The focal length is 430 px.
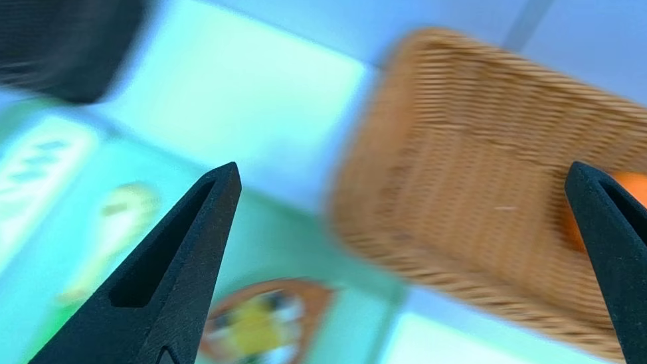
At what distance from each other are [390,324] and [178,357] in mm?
277

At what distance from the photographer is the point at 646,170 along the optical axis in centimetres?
34.0

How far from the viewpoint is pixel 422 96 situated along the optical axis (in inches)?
14.80

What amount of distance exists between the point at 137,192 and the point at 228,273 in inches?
3.95

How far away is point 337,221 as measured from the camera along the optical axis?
0.927 ft

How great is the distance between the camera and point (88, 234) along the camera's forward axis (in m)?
0.36

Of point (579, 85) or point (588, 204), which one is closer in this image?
point (588, 204)

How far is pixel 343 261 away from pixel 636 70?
0.27 m

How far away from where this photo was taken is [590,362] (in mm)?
323

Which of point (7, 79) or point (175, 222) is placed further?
point (7, 79)

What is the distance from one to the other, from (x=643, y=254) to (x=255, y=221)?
1.028 ft

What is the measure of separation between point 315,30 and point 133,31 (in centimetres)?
16.6

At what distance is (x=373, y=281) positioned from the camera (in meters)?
0.35

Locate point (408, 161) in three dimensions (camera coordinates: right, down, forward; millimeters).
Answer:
(76, -19, 379)

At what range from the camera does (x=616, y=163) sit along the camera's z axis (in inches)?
13.75

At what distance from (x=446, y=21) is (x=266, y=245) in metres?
0.23

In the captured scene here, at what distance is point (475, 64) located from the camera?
0.34 meters

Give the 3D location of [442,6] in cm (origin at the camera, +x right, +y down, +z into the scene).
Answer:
(9.2, -13.5, 32.7)

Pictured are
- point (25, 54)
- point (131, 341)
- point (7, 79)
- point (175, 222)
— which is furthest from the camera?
point (25, 54)

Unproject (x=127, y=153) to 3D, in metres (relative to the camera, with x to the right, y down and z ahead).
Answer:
(-0.168, -0.024, 0.389)

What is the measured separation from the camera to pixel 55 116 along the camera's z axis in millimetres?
365

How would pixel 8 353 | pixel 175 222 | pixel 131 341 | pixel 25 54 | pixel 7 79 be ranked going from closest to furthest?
pixel 131 341, pixel 175 222, pixel 7 79, pixel 8 353, pixel 25 54
